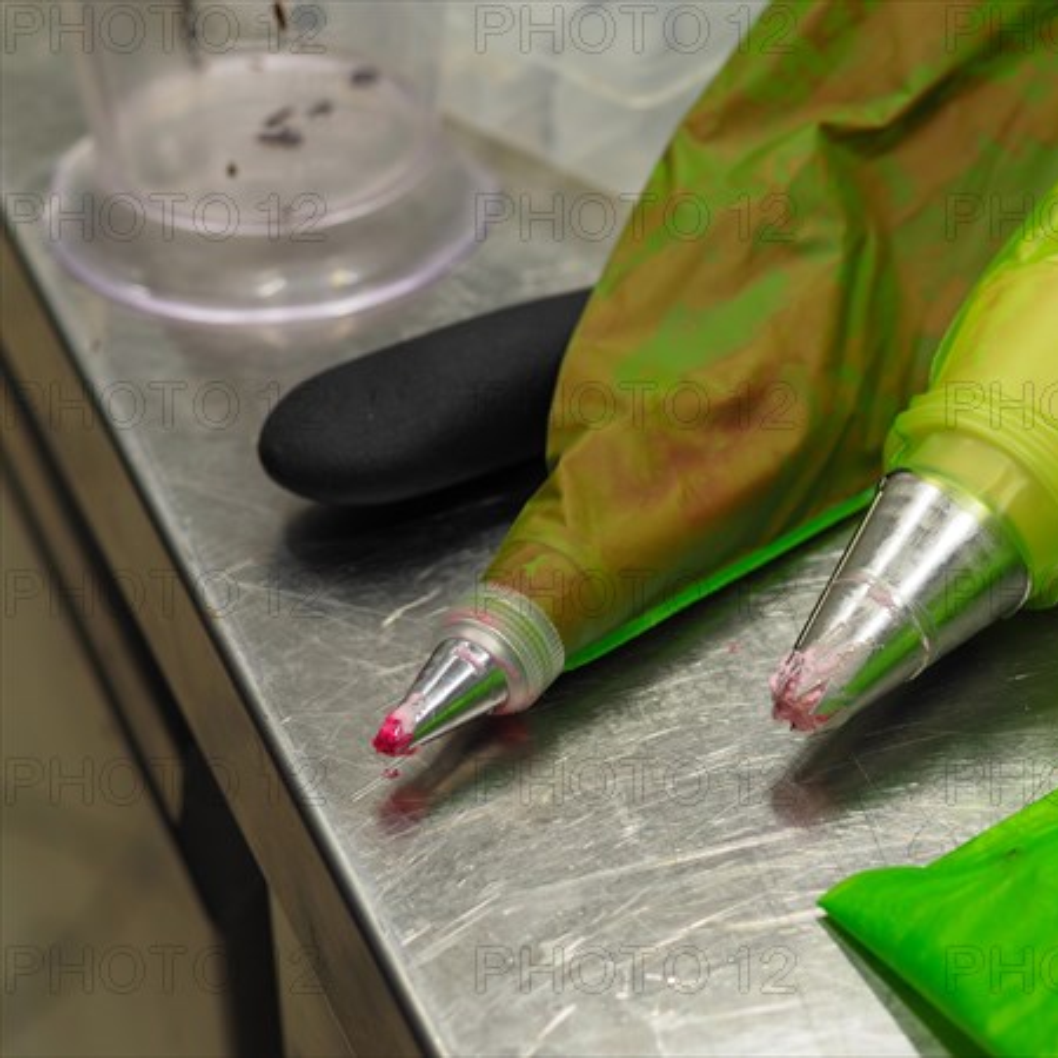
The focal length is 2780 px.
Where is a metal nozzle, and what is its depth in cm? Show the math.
Pixel: (899, 600)
Edge pixels: (784, 718), (986, 511)
Apparent span = sqrt((986 - 784)^2 + (718 - 511)^2) = 289 px
True span: about 5.1 cm
Distance = focal length * true span / apparent span = 2780 * 5.1 / 289 = 49.1 cm
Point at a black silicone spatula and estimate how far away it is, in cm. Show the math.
Pixel: (424, 410)
Edge pixels: (269, 473), (581, 313)
Apparent span = sqrt((581 - 269)^2 + (473 - 313)^2) = 351 px
True span: about 6.8 cm
Distance = focal length * true span / apparent span = 2780 * 6.8 / 351 = 53.9 cm
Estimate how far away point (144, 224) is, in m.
0.632
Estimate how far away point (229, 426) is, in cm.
59.1
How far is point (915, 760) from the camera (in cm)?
50.2
